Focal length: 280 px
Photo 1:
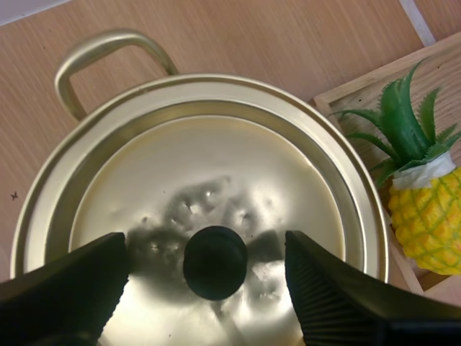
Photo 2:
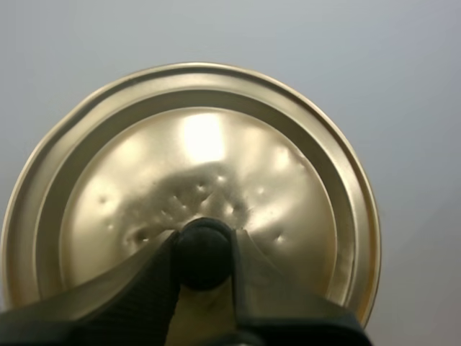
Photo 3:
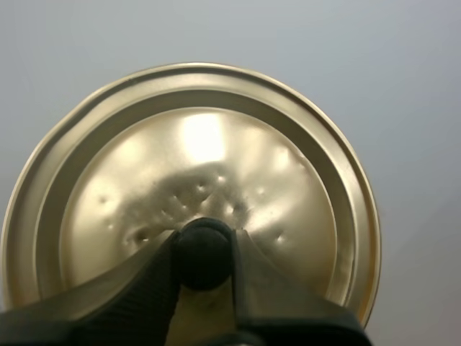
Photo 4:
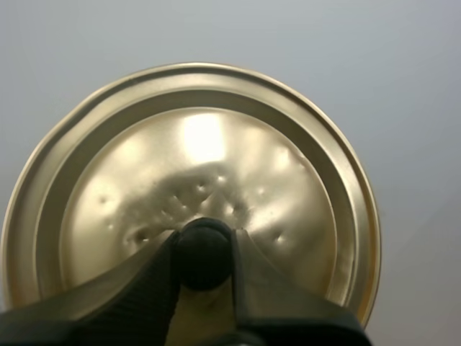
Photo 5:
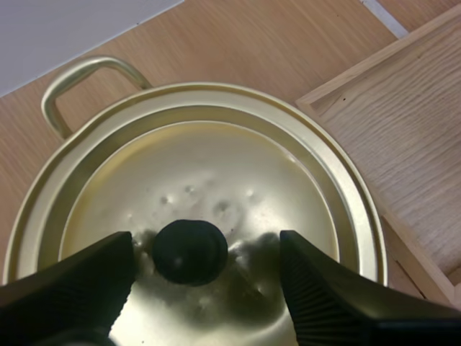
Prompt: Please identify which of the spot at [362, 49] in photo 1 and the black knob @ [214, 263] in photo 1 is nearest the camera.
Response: Closer: the black knob @ [214, 263] in photo 1

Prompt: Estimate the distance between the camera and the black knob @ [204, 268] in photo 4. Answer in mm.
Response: Somewhere near 115 millimeters.

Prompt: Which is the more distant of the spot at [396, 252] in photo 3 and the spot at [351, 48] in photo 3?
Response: I think the spot at [396, 252] in photo 3.

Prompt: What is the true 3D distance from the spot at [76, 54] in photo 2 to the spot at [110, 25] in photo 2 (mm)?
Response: Roughly 44 millimeters in a straight line.

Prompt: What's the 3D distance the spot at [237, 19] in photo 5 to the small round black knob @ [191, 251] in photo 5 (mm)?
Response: Straight line: 221 millimeters.

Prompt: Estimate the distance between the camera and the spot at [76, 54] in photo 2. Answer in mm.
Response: Close to 272 millimeters.

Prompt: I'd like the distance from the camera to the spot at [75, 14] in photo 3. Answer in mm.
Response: 267 millimeters or so.

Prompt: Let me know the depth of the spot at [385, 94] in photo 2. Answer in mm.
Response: Somewhere near 344 millimeters.

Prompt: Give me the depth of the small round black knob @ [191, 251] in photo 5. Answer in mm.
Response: It's 101 millimeters away.

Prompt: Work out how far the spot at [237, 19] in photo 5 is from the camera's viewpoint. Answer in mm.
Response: I'd say 248 millimeters.

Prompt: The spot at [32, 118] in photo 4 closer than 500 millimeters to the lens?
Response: yes

